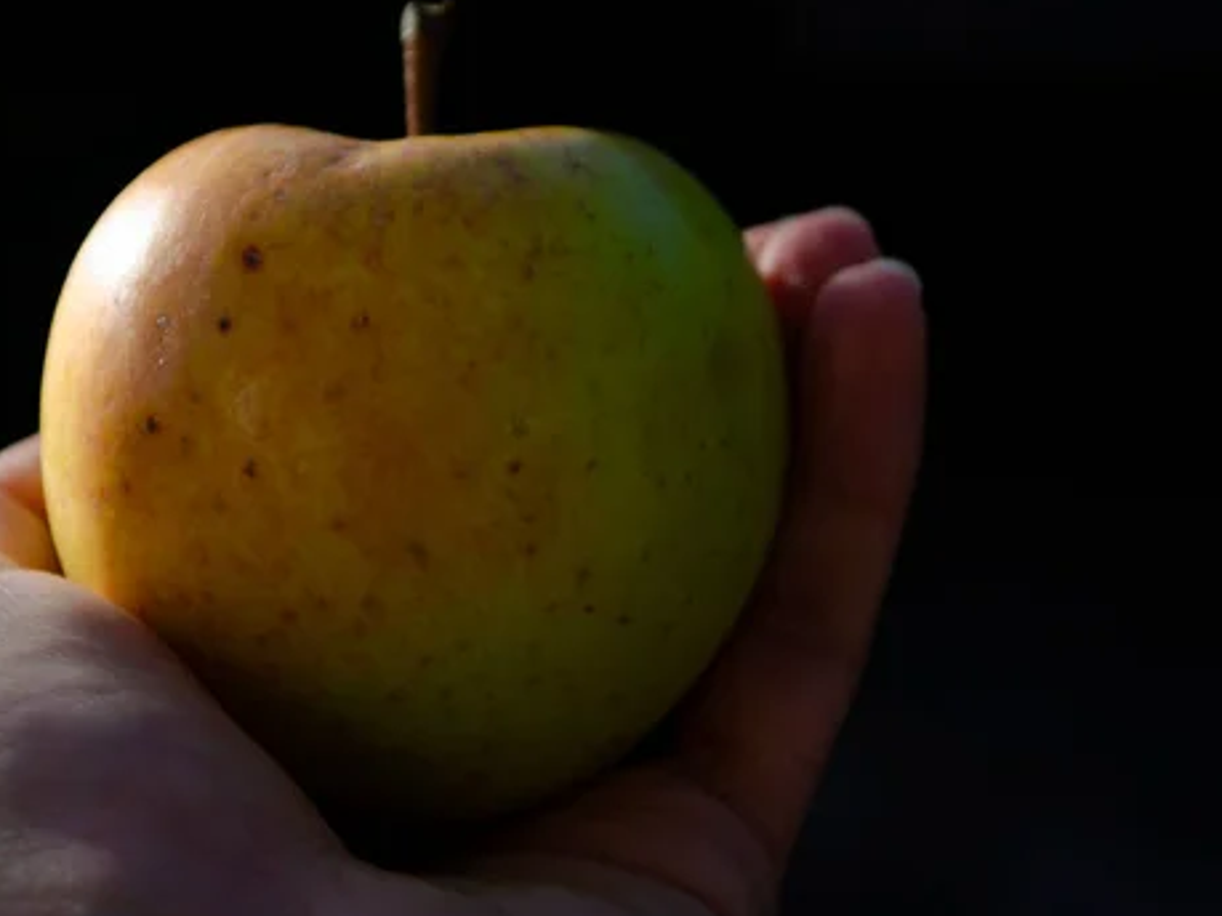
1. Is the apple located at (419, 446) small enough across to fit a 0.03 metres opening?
No
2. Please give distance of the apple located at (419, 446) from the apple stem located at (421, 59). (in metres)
Around 0.057 metres
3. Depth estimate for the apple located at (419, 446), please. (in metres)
Around 0.236 metres
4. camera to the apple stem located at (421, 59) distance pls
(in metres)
Around 0.274 metres
